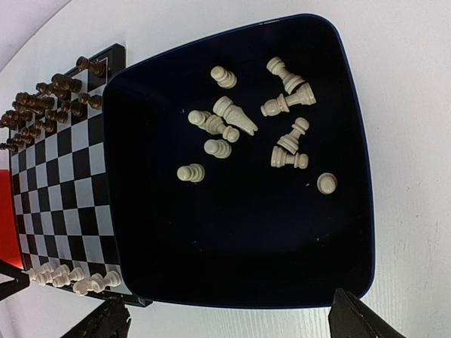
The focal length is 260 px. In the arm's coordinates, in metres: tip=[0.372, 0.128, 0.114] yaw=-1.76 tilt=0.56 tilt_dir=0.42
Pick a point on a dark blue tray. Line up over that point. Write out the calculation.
Dark blue tray: pixel (248, 237)
Spot straight below the gripper: (277, 243)
Offset right in the image ≈ -0.025 m
Offset up in the image ≈ 0.003 m
Image right, in the arm's axes = (cos(yaw), sin(yaw)) = (cos(-1.76), sin(-1.76)) = (-0.188, -0.982)
Image up, in the arm's axes = (-sin(yaw), cos(yaw)) = (0.982, -0.188)
Move = offset right × image right + offset up × image up = -0.025 × (-0.188, -0.982) + 0.003 × (0.982, -0.188) = (0.008, 0.024) m
New position = tip + move = (0.372, 0.128) + (0.008, 0.024) = (0.380, 0.152) m
Distance to move = √(0.008² + 0.024²) = 0.025 m
Lined up before moving (within 0.02 m)? 0.025 ≥ 0.02, so no
